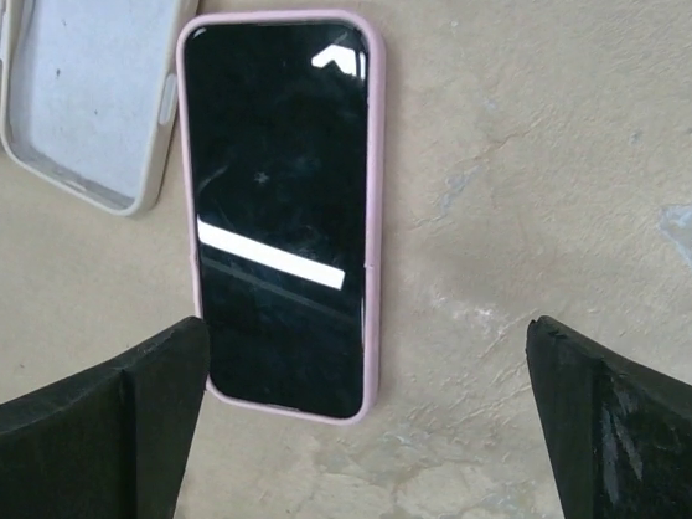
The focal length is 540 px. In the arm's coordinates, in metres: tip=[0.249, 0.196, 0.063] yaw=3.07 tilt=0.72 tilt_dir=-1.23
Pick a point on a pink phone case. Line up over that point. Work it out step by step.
Pink phone case: pixel (325, 14)
Where the gripper would land: (416, 279)
Error right in the picture ≈ -0.029 m
Error up in the picture ≈ 0.090 m
Picture right, in the arm's axes = (cos(yaw), sin(yaw)) = (cos(3.07), sin(3.07)) = (-0.997, 0.072)
Picture up, in the arm's axes = (-sin(yaw), cos(yaw)) = (-0.072, -0.997)
Move = error right * picture right + error up * picture up = -0.029 * (-0.997, 0.072) + 0.090 * (-0.072, -0.997) = (0.022, -0.092) m
New position = tip + move = (0.249, 0.196) + (0.022, -0.092) = (0.271, 0.104) m
Length of the move = sqrt(0.022^2 + (-0.092)^2) = 0.095 m
Lined up already (within 0.02 m)? 0.095 >= 0.02, so no
